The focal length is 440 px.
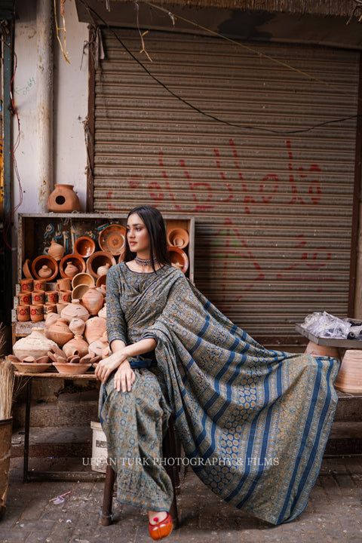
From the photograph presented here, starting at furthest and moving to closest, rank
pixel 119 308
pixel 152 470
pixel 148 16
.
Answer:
pixel 148 16 > pixel 119 308 > pixel 152 470

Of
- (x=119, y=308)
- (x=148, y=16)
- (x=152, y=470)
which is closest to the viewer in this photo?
(x=152, y=470)

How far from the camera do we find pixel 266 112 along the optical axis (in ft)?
15.2

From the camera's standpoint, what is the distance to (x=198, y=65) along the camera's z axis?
14.8 ft

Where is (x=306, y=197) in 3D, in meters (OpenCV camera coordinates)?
(1.35, -0.80, 4.74)

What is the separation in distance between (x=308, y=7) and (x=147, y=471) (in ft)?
13.1

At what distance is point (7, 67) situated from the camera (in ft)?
14.2

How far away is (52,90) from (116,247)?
5.57ft

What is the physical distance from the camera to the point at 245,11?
4047 mm

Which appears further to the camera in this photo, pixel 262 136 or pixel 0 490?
pixel 262 136

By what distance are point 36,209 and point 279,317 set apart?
9.13ft

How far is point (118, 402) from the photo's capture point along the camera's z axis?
2.57 m

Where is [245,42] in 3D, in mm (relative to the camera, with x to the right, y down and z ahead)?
(666, -2365, 4562)

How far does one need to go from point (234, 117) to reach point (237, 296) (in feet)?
6.14

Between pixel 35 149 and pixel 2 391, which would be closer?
pixel 2 391

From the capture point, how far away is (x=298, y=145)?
184 inches

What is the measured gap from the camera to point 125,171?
454cm

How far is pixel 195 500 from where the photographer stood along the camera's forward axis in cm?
315

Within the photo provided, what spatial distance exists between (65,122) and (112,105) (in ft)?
1.66

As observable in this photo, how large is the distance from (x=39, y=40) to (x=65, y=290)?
8.12 ft

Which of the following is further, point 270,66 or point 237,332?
point 270,66

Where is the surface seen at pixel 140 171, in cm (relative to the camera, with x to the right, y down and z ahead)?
(-42, -103, 455)

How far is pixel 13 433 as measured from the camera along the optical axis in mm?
4090
